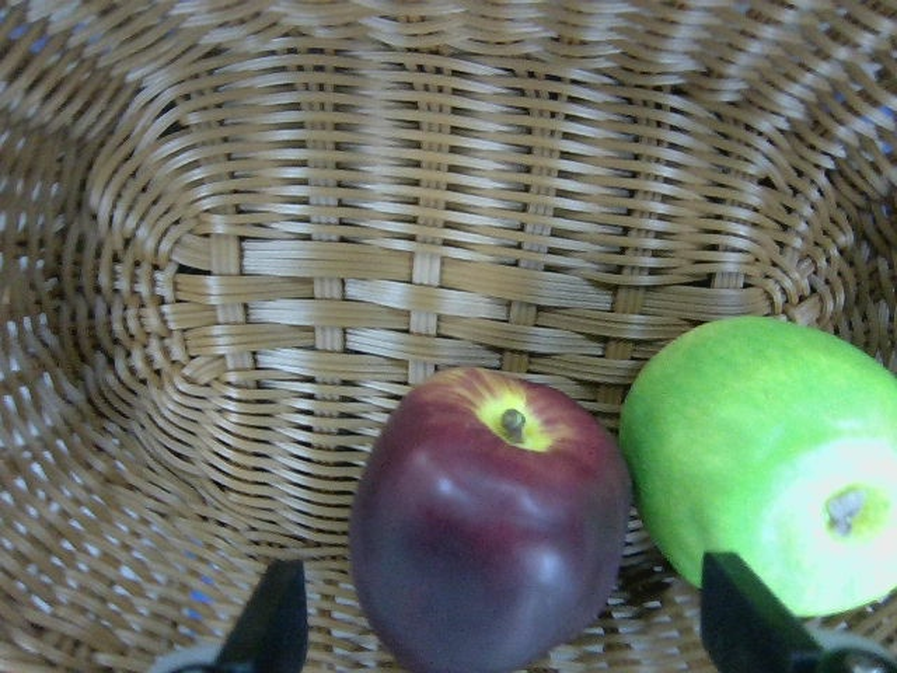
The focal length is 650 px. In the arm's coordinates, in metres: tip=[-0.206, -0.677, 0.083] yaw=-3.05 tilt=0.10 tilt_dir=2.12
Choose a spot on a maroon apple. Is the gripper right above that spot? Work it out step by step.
Maroon apple: at (491, 508)
Spot straight below the gripper: (500, 575)
Error right in the image ≈ -0.003 m
Error up in the image ≈ 0.022 m
Image right, in the arm's axes = (cos(yaw), sin(yaw)) = (cos(-3.05), sin(-3.05)) = (-0.996, -0.091)
Image up, in the arm's axes = (-sin(yaw), cos(yaw)) = (0.091, -0.996)
Move = error right × image right + error up × image up = -0.003 × (-0.996, -0.091) + 0.022 × (0.091, -0.996) = (0.005, -0.022) m
Goal = tip + move = (-0.206, -0.677) + (0.005, -0.022) = (-0.201, -0.699) m
Length of the move = √(0.005² + (-0.022)²) = 0.023 m
Lined up (within 0.02 m)? 0.023 ≥ 0.02, so no
